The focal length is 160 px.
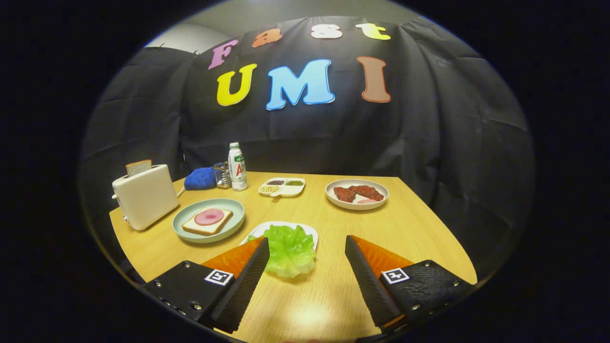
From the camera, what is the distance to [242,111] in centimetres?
72.9

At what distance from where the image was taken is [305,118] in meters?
0.662

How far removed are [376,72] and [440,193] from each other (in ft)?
2.274

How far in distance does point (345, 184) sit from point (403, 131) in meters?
0.410

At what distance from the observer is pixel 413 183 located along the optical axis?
2.034ft

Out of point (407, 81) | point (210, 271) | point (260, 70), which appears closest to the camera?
point (210, 271)

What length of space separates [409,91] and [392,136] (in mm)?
263

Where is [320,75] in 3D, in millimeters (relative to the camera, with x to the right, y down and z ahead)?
(48, -523, 556)

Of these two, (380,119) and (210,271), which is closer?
(210,271)

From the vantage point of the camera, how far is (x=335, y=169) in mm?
699

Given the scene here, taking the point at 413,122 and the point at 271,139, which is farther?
the point at 271,139

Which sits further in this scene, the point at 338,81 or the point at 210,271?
the point at 338,81

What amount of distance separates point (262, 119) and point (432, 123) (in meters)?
0.823

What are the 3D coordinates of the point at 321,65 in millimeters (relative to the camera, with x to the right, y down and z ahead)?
(55, -579, 527)

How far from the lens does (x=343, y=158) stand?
677 mm

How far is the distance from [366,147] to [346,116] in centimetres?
18.0

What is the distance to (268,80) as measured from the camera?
629 millimetres

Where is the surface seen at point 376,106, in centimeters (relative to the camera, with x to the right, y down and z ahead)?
(28.6, -34.6, 55.8)

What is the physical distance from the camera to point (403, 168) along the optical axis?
62.0cm

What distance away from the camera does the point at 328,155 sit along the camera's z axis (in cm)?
68.8

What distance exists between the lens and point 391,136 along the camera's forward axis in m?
0.601

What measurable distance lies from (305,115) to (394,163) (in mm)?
473

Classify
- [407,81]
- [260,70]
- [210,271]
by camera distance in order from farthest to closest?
[260,70]
[407,81]
[210,271]
